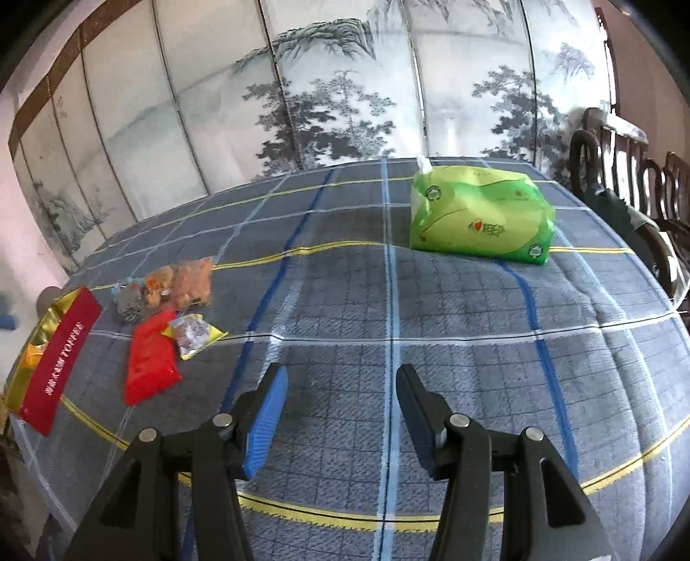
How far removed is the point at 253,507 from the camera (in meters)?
0.099

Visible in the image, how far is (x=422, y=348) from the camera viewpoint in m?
0.156

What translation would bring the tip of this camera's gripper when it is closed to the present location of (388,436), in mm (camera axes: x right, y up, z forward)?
(24, -34, -8)

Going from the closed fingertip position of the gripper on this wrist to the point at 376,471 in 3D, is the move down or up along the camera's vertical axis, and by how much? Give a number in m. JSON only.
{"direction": "down", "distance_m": 0.048}

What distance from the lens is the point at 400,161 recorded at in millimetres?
471

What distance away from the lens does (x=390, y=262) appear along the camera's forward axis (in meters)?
0.218

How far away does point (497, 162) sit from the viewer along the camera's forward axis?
416mm

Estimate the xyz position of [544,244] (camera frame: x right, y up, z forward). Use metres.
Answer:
(0.174, 0.046, 0.172)

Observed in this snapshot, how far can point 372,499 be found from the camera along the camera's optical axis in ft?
0.323

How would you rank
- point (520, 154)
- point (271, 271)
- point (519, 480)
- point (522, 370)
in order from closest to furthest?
point (519, 480)
point (522, 370)
point (271, 271)
point (520, 154)

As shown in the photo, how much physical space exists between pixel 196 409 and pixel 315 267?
0.155 meters

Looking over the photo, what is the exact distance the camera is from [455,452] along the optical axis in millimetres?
65

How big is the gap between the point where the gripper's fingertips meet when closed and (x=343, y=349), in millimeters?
37

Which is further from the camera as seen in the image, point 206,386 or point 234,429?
point 206,386

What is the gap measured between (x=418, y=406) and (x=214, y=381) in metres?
0.138

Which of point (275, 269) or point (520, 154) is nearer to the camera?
point (275, 269)

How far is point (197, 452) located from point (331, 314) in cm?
14.1

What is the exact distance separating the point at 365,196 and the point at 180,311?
0.902ft

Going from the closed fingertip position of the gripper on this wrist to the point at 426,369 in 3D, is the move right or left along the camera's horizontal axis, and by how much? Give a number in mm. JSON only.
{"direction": "right", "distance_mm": 49}

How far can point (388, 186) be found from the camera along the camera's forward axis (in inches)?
14.38

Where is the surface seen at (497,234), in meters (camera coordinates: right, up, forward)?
(0.128, 0.052, 0.185)

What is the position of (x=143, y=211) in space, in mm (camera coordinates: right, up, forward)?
(-1031, 459, 1056)

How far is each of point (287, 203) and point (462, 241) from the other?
0.280 m

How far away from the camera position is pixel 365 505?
97 mm

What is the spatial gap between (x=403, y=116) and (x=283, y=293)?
0.925 metres

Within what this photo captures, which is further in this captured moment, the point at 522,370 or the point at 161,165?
the point at 161,165

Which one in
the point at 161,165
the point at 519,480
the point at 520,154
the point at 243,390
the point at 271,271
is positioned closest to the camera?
the point at 519,480
